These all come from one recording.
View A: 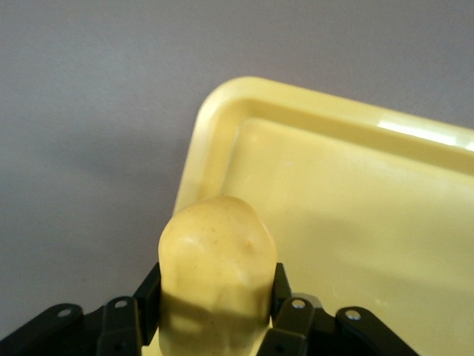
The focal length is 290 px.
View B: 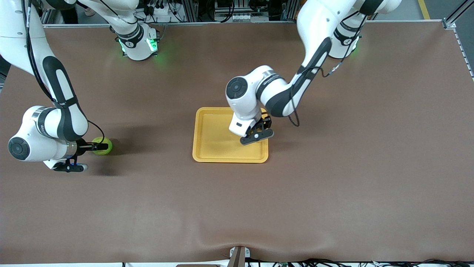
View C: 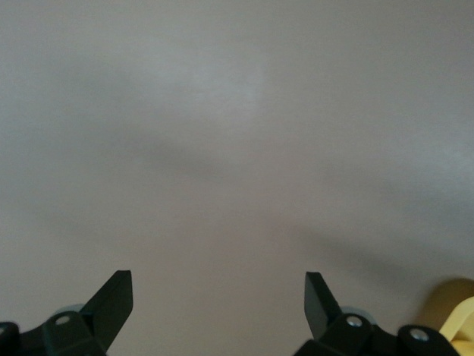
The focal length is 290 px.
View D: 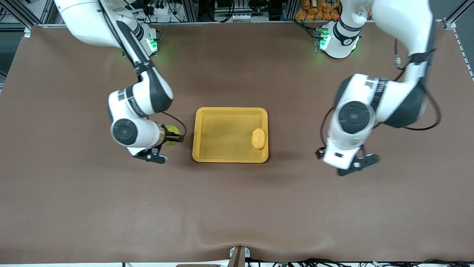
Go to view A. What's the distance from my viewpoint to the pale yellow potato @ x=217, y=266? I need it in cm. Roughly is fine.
Somewhere near 13 centimetres.
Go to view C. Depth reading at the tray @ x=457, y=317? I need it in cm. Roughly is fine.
32 centimetres.
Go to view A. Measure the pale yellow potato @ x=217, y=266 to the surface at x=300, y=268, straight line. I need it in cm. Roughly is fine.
They're about 12 centimetres apart.
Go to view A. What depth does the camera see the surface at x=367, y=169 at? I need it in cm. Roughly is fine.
22 centimetres from the camera.
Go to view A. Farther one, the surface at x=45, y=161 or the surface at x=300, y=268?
Probably the surface at x=45, y=161.
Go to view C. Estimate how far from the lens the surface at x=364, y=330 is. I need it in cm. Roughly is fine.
Approximately 10 centimetres.
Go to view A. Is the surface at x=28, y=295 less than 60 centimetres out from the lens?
Yes
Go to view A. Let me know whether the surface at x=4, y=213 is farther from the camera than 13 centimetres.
Yes
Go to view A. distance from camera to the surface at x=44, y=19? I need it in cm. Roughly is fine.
That's 26 centimetres.
